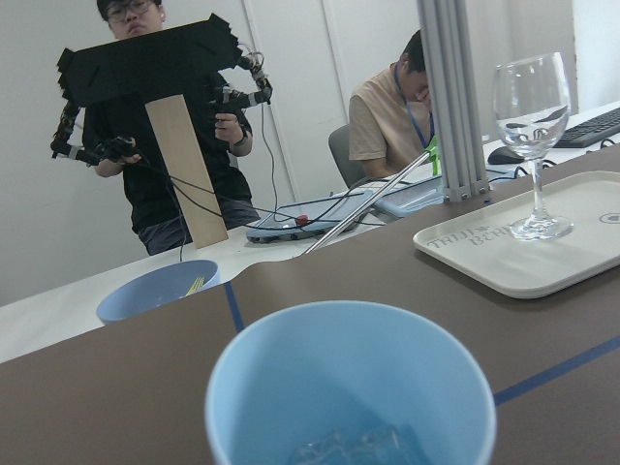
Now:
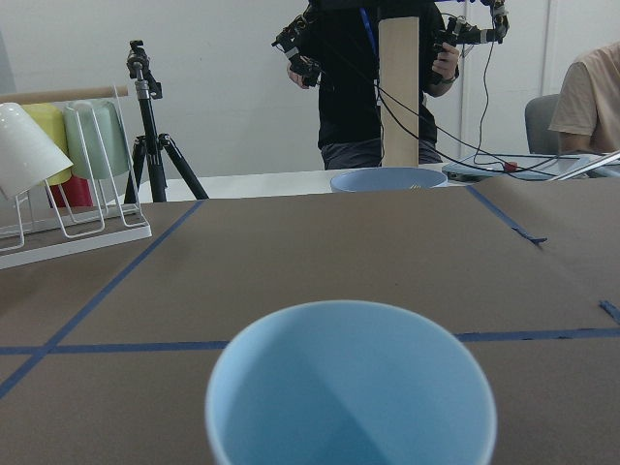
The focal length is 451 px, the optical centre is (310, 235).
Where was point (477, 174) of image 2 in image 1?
[276, 235]
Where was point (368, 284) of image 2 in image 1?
out of view
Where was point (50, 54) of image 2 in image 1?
out of view
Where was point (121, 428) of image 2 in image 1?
out of view
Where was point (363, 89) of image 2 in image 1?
[161, 166]
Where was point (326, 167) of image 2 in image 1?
[148, 249]
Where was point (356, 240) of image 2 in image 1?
[74, 416]
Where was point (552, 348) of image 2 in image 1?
out of view
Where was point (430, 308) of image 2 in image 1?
out of view
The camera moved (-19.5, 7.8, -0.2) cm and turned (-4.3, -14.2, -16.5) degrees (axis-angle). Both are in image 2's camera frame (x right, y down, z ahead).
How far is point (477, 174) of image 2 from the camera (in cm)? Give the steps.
Same point in image 1: (276, 235)
Lens distortion: small
Without the rotation = (276, 235) rotated by (4.3, 14.2, 16.5) degrees = (394, 208)
Parallax in x = 394 − 477 = -83 px
Pixels from centre = 394 − 310 = 84 px
Depth = (focal length × move right − pixels from centre × move ahead) / parallax = (451 × (-19.5) − 84 × (-0.2)) / (-83) = (-8794.5 − (-16.8)) / (-83) = -8777.7 / (-83) = 105.8 cm
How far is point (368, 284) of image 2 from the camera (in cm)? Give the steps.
Same point in image 1: out of view, so can't triangulate
Depth ≈ 38.5 cm
